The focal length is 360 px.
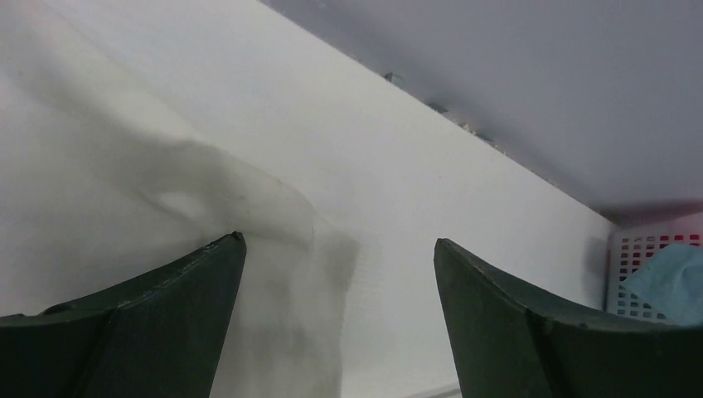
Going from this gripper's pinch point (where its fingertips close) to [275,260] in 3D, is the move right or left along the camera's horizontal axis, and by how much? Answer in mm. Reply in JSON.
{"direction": "left", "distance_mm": 29}

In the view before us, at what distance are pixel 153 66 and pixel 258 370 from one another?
5.30 inches

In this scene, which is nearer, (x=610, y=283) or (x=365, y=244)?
(x=365, y=244)

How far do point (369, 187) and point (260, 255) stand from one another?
0.249 feet

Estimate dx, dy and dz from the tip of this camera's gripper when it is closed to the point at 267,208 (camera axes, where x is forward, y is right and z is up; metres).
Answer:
(0.015, -0.032, 0.015)

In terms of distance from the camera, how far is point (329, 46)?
0.19m

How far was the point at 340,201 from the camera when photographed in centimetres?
19.4

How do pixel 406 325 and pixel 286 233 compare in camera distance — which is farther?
pixel 406 325

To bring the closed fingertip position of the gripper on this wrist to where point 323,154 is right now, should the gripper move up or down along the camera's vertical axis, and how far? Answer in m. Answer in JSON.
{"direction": "up", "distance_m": 0.042}

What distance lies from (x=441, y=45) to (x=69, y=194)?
7.82 inches

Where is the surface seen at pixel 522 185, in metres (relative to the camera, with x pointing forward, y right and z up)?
(0.331, 0.161, 0.017)

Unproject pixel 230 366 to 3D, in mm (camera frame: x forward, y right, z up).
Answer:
(152, -51, -70)

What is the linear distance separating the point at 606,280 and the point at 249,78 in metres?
0.52

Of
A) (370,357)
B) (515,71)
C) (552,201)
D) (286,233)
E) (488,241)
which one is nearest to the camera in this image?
(286,233)

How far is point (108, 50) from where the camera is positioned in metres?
0.13

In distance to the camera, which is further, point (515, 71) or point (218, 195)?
point (515, 71)

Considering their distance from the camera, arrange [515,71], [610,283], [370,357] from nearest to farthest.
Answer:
1. [370,357]
2. [515,71]
3. [610,283]

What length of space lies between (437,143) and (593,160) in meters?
0.20

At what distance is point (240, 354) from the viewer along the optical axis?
0.15 m

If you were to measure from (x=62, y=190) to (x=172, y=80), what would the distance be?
57 millimetres

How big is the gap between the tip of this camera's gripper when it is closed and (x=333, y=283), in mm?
47

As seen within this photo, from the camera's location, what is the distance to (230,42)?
0.16m

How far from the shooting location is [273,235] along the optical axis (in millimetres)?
167

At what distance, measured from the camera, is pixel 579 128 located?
0.953 ft

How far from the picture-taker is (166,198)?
0.14 meters

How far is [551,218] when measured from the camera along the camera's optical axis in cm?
37.0

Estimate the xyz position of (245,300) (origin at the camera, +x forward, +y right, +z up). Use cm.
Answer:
(15.8, -4.6, -4.3)
